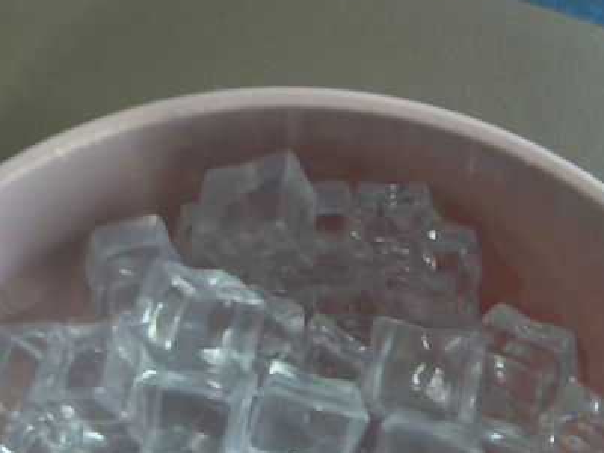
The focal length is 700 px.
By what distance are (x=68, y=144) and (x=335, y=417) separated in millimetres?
89

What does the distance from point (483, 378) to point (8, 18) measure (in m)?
0.17

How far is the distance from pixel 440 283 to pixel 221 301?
56mm

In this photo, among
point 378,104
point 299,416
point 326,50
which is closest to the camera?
point 378,104

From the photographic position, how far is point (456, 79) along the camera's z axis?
0.22 m

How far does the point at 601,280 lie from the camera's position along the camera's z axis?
0.501ft

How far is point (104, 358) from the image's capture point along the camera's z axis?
0.532 feet

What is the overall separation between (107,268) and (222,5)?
8.9 centimetres

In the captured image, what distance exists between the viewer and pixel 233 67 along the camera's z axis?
0.21 meters

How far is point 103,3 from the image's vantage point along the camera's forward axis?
209 millimetres

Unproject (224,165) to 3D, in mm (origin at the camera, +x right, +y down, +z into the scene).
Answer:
(-18, -15, 165)

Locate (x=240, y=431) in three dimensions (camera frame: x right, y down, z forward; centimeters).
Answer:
(-1.4, 4.7, 16.4)

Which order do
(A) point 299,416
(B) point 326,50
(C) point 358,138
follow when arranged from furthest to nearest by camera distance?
1. (B) point 326,50
2. (A) point 299,416
3. (C) point 358,138

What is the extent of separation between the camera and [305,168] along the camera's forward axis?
0.17 meters

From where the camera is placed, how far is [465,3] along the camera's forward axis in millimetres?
215

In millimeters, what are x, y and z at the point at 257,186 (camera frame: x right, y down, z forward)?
(-11, -10, 165)

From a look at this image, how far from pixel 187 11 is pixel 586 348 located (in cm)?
14.6

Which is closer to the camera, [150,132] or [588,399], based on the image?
[150,132]

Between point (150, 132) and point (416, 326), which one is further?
point (416, 326)

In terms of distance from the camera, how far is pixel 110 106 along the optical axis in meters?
0.21

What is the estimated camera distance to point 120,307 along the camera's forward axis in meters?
0.17

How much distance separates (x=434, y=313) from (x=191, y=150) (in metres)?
0.07

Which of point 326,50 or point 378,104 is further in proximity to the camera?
point 326,50
